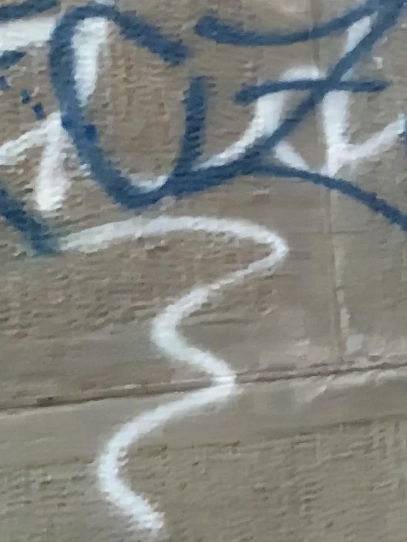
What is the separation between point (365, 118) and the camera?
1245mm

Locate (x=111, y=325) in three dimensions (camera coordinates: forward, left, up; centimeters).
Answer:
(114, 10, -6)

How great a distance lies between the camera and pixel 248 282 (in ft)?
3.91

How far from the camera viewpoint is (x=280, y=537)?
3.89 ft

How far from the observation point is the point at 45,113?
3.71ft

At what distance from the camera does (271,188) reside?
3.96 ft

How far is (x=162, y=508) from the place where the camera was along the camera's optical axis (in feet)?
3.77

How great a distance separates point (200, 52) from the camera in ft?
3.88

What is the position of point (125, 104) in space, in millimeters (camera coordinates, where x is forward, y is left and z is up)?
(1156, 90, 193)

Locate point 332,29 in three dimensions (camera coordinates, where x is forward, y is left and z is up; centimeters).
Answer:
(124, -16, 30)

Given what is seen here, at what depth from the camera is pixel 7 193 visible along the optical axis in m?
1.11

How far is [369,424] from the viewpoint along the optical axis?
122 centimetres
